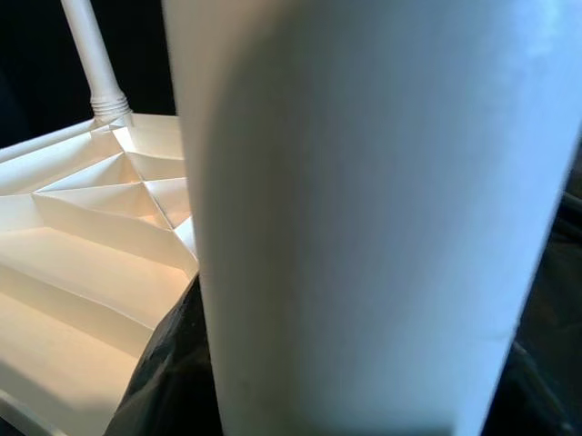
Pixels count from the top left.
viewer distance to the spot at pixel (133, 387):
6.1 centimetres
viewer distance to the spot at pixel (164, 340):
6.5 centimetres
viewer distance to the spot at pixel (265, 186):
5.0 centimetres
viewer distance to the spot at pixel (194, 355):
6.2 centimetres
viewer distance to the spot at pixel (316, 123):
4.5 centimetres
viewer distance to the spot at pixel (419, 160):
4.4 centimetres
